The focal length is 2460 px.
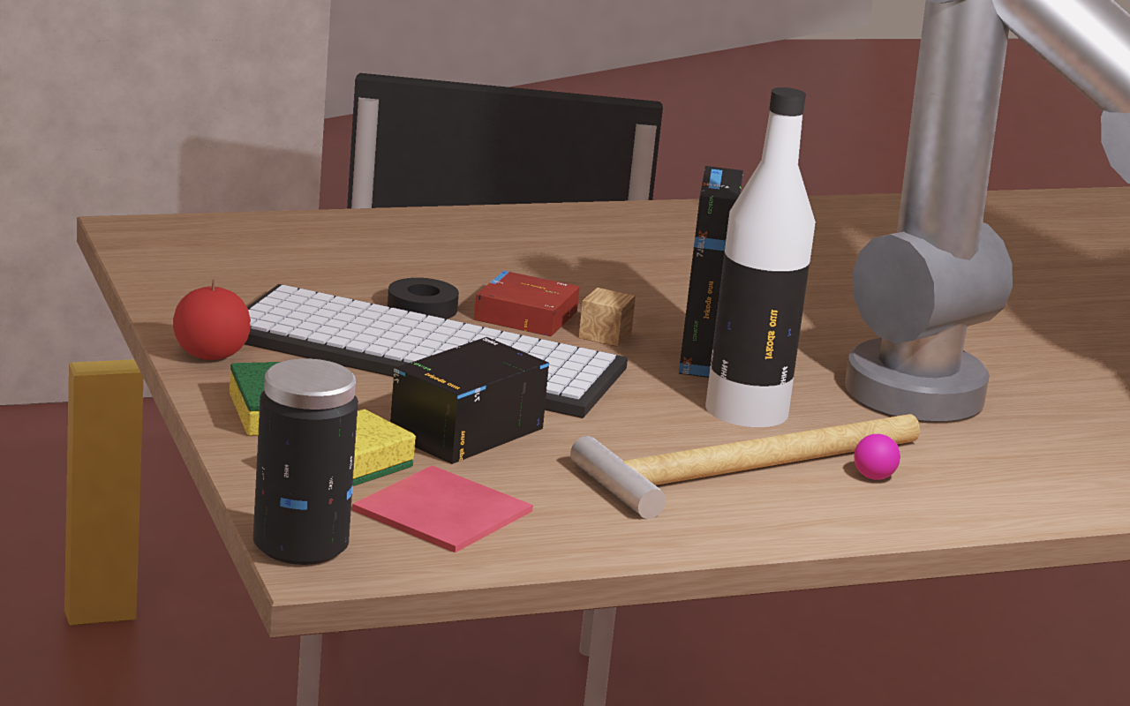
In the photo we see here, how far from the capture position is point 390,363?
2.229 metres

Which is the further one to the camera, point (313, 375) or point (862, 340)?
point (862, 340)

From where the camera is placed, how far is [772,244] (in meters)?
2.138

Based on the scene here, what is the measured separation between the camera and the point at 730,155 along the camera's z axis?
603.6 centimetres

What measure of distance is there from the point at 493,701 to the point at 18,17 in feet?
4.628

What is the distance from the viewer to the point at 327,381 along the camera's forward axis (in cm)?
184.4

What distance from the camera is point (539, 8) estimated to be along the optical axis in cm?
640.0

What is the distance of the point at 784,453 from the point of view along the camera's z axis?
2.118 metres

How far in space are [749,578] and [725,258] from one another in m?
0.344

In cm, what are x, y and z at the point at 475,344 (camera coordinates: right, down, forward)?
(-7.9, -0.7, 215.3)

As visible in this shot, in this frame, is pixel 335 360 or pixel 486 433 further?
pixel 335 360

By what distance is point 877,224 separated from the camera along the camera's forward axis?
2.768 meters

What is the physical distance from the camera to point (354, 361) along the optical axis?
2239 millimetres

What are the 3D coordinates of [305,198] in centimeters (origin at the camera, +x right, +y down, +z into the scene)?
(-45.7, -27.2, 431.4)

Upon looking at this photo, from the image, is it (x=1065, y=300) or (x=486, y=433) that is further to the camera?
(x=1065, y=300)

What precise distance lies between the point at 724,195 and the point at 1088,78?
34.2 cm

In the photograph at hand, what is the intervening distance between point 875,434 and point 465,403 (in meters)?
0.356

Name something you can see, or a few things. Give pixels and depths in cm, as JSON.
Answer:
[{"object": "box", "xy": [526, 303], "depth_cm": 236.0}, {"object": "keyboard", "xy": [414, 339], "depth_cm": 227.7}]
